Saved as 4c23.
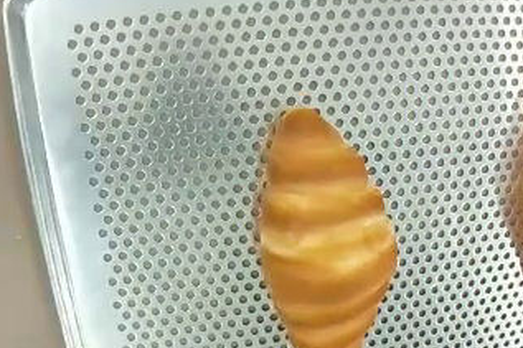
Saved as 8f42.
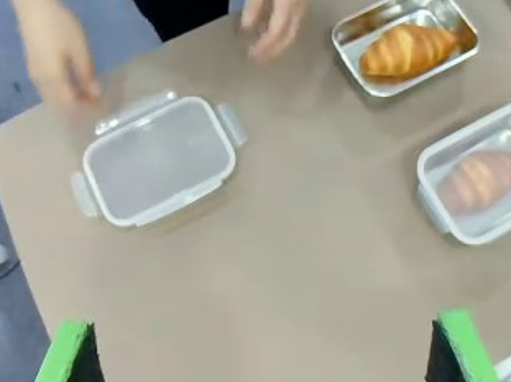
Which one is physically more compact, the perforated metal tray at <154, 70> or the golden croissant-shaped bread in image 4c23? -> The golden croissant-shaped bread.
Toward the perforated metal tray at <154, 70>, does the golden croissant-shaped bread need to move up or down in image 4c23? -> Up.
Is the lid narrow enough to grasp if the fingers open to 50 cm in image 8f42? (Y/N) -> Y.
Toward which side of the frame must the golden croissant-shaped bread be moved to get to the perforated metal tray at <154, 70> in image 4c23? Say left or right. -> Left.
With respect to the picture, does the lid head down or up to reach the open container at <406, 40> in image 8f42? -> Up.
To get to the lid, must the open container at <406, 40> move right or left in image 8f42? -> Left.
